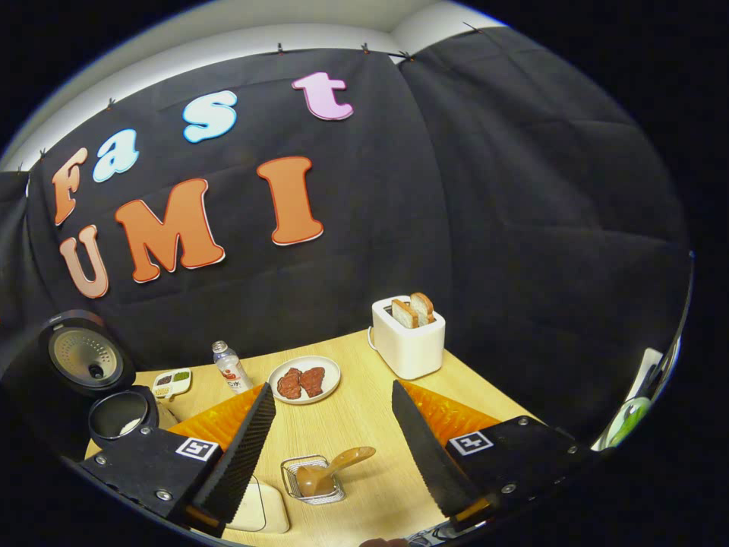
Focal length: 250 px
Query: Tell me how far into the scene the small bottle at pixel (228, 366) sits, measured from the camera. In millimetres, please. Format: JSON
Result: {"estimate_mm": 485}
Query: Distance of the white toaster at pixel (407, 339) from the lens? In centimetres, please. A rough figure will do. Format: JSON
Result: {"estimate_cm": 50}
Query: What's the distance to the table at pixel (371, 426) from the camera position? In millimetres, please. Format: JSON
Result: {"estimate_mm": 413}
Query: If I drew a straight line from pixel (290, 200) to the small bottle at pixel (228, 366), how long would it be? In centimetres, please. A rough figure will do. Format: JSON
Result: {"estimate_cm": 57}
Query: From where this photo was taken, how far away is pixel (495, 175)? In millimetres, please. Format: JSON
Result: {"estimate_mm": 634}
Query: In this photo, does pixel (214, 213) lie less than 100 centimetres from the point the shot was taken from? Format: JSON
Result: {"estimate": true}
